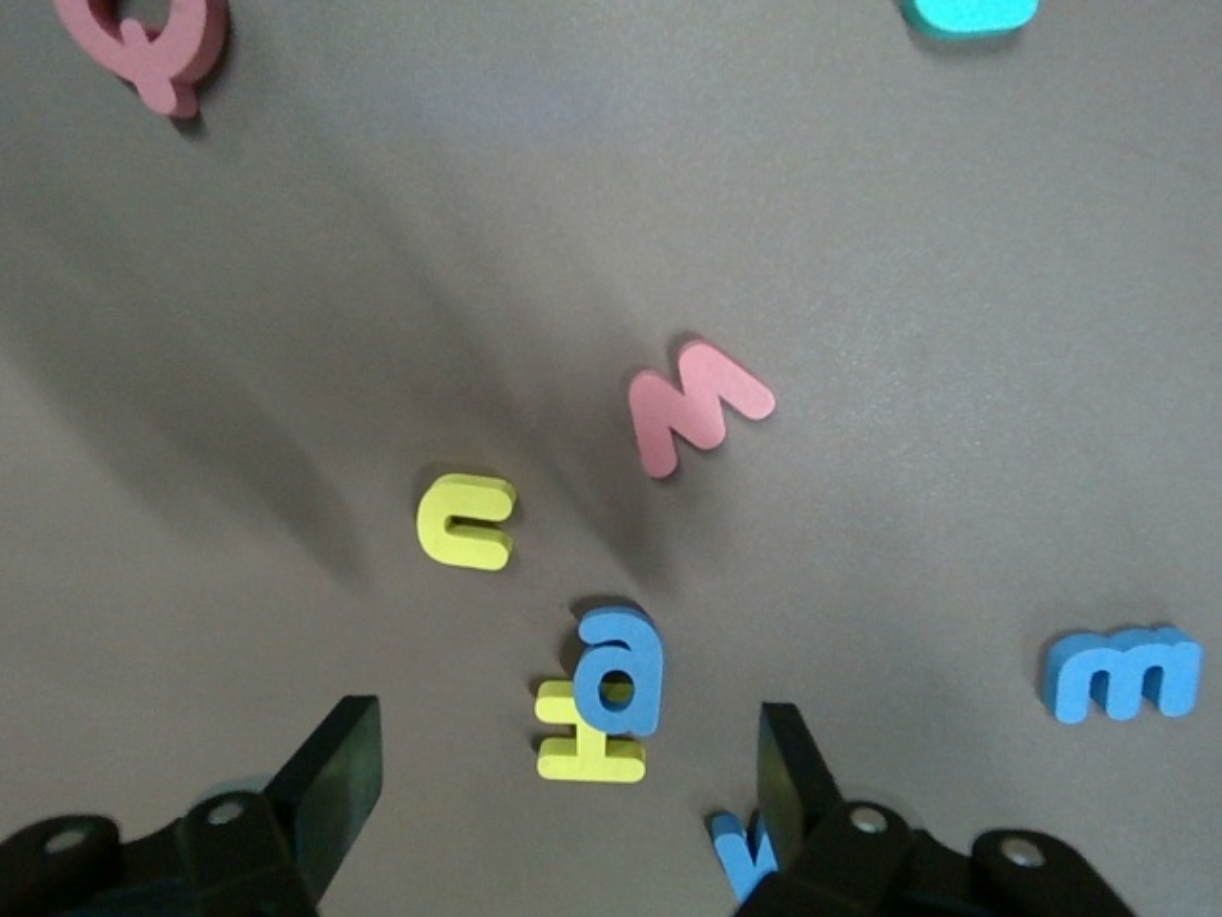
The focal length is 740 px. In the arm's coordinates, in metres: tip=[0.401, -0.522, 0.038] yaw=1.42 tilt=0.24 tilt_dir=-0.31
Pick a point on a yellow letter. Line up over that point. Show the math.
Yellow letter: pixel (583, 755)
Going straight down, the gripper lands at: (583, 656)
Gap right in the picture: about -0.002 m
Gap up in the picture: about -0.036 m
Picture right, in the arm's axes = (cos(yaw), sin(yaw)) = (cos(1.42), sin(1.42)) = (0.150, 0.989)
Picture up, in the arm's axes = (-sin(yaw), cos(yaw)) = (-0.989, 0.150)
Move = gap right * picture right + gap up * picture up = -0.002 * (0.150, 0.989) + (-0.036) * (-0.989, 0.150) = (0.035, -0.007) m
New position = tip + move = (0.401, -0.522) + (0.035, -0.007) = (0.436, -0.529) m
Length of the move = sqrt(0.035^2 + (-0.007)^2) = 0.036 m
Lined up before moving (within 0.02 m)? 0.036 >= 0.02, so no
